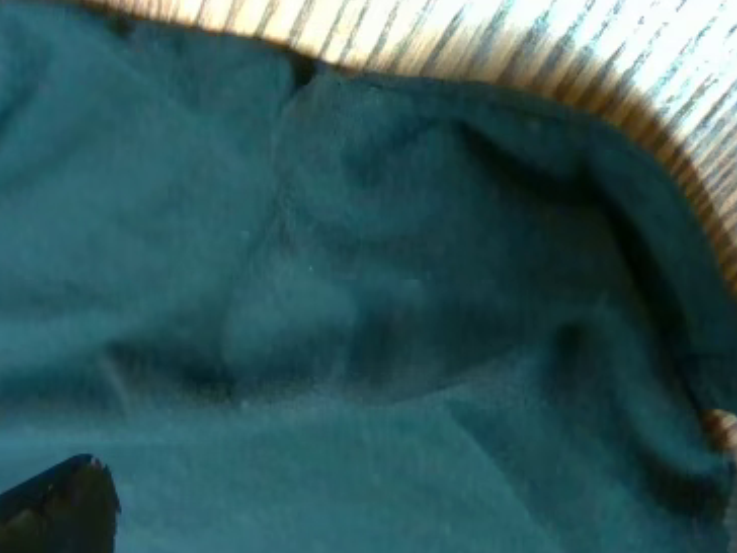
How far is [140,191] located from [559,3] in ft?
0.41

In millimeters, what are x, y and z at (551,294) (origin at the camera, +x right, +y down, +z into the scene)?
(37, 4, 129)

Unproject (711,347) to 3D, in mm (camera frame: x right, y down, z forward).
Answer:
(64, 13, 118)

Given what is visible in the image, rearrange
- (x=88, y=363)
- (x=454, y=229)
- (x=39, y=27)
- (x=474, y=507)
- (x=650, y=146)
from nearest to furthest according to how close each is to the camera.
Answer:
(x=650, y=146)
(x=454, y=229)
(x=474, y=507)
(x=39, y=27)
(x=88, y=363)

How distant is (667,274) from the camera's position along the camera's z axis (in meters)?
0.12

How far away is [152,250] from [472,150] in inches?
4.16

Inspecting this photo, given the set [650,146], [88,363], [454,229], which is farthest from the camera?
[88,363]

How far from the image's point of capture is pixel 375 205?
0.14 metres

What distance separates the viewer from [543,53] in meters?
0.12

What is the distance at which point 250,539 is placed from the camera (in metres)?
0.21

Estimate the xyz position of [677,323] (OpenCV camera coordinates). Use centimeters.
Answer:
(5.9, 0.9, 12.1)

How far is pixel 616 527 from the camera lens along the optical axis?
14.0 centimetres

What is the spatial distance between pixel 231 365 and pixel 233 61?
0.270ft

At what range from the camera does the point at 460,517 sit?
0.535 feet

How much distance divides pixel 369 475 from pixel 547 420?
5.6 centimetres

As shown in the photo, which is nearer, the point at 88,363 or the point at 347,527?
the point at 347,527

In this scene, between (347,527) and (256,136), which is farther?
(347,527)

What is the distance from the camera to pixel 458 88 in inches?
4.98

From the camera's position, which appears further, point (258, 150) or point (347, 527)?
point (347, 527)

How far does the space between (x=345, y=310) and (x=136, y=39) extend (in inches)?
3.47

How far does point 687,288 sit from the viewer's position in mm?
117

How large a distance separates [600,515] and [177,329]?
0.415ft

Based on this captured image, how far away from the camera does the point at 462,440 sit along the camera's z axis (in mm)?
151
